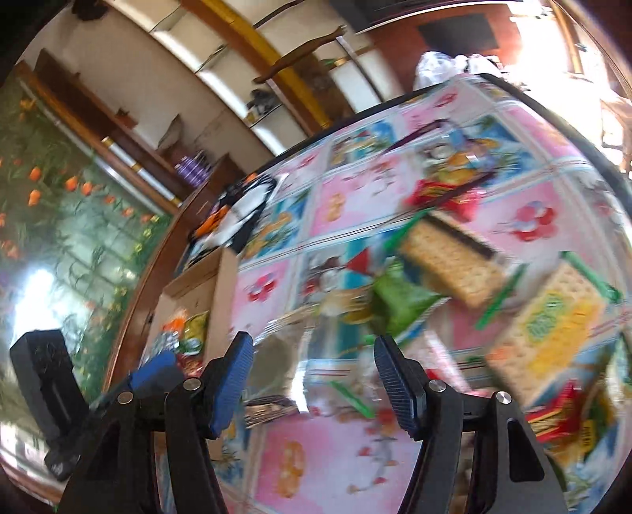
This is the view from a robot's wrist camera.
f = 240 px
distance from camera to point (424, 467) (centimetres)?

I'd estimate 4cm.

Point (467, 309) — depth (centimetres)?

15cm or so.

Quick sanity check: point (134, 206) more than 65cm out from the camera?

Yep

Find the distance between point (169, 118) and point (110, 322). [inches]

Somewhere around 58in.

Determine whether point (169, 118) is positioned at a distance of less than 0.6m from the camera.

Nope

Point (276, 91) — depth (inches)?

Looks like 33in.

